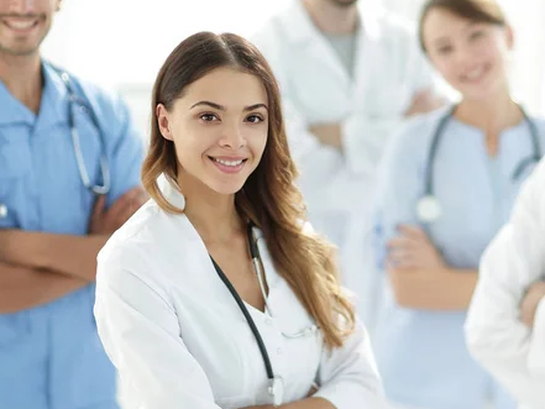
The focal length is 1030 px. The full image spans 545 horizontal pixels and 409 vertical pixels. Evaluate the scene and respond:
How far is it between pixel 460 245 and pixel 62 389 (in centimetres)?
113

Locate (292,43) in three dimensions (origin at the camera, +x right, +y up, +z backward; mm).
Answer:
(66, 540, -3471)

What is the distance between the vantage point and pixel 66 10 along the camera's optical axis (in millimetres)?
4710

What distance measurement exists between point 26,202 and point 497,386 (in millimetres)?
1352

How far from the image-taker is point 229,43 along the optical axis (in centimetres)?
170

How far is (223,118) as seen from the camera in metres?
1.69

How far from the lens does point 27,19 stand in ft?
7.19

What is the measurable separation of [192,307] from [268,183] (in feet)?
0.98

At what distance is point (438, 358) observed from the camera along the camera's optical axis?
2.77 metres

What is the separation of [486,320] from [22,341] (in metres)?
0.99

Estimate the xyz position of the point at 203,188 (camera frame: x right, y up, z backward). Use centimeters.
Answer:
(-12, 3, -178)

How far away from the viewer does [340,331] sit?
6.08 feet

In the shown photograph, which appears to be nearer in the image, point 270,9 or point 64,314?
point 64,314

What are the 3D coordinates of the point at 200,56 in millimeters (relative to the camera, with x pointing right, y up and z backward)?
(-116, 239, -1669)

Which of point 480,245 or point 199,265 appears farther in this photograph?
point 480,245

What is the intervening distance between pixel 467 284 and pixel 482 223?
0.62 ft

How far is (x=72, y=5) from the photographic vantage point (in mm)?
4736

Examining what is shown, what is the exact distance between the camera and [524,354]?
2.11 metres

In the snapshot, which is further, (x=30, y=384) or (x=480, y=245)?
(x=480, y=245)

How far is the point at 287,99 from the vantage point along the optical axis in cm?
338

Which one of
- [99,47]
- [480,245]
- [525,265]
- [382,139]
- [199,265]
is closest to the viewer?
[199,265]

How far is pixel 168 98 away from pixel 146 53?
3.41m

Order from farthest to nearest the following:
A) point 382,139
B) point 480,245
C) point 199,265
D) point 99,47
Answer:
point 99,47
point 382,139
point 480,245
point 199,265
